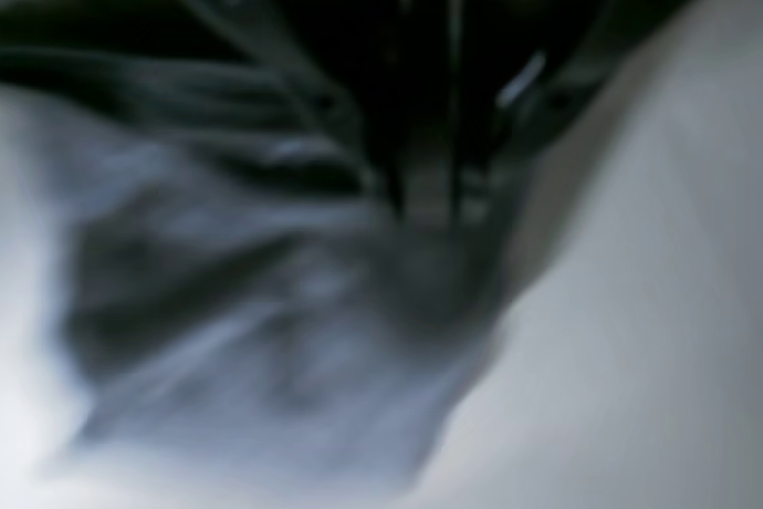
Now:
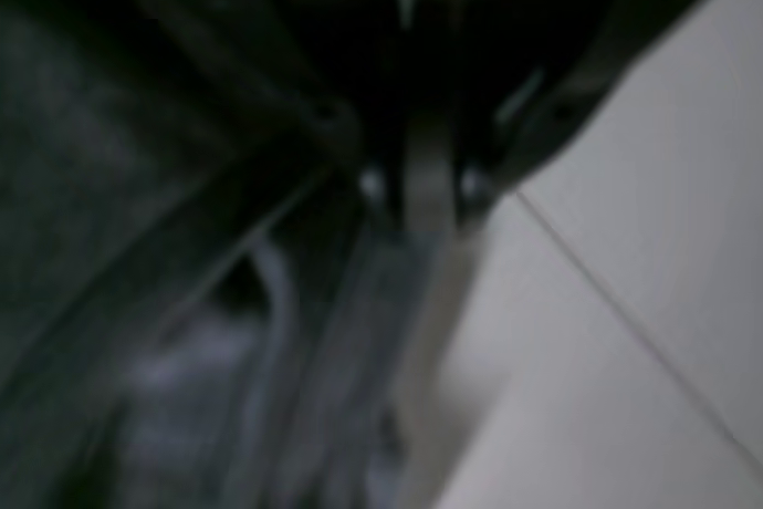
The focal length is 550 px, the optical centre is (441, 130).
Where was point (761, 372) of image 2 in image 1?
out of view
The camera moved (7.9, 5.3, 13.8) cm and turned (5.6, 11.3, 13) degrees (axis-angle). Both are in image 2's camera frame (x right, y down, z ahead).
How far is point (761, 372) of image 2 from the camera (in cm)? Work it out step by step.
Match in image 1: out of view, so can't triangulate
Estimated depth ≈ 20.8 cm
